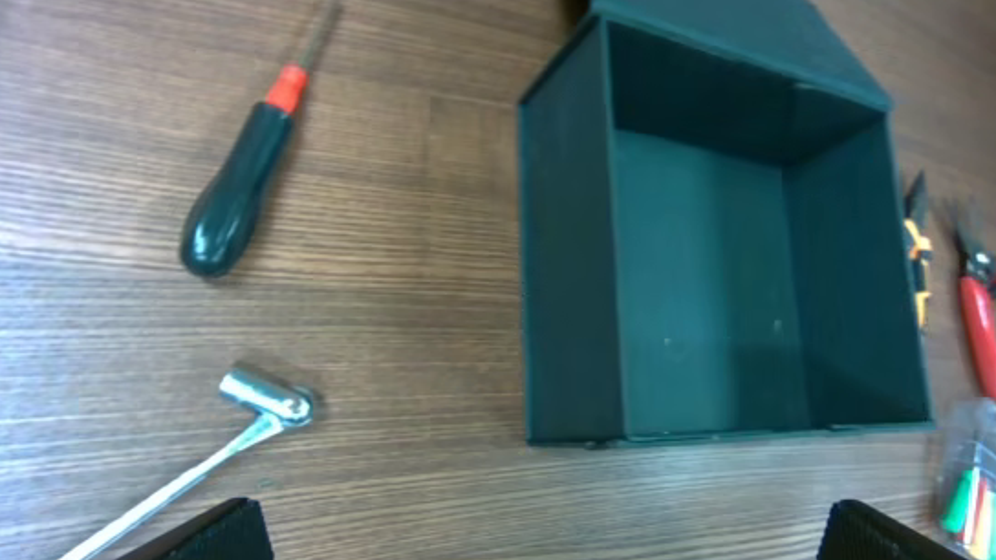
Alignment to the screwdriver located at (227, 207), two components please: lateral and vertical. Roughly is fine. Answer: 5 inches to the left; 0 inches up
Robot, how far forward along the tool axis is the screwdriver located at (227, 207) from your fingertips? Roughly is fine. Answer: ~6 inches
